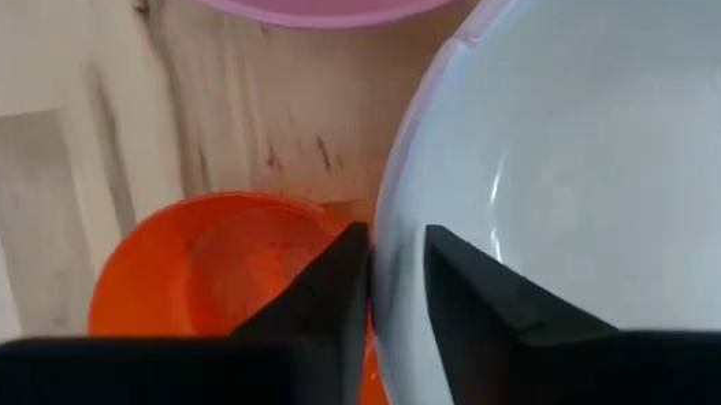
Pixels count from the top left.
Exercise: find the lateral displacement from the fingertips to the pale grey bowl at column 602, row 130. Answer in m. Answer in JSON. Count right as positive. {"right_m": 0.065}
From the hand camera, give the pale grey bowl at column 602, row 130's vertical offset from the gripper centerline. Answer in m. Answer in JSON. Count up as positive. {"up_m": 0.020}
How much approach distance remains between the fingertips and the pale grey bowl at column 602, row 130, in m? Answer in JSON. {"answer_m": 0.034}
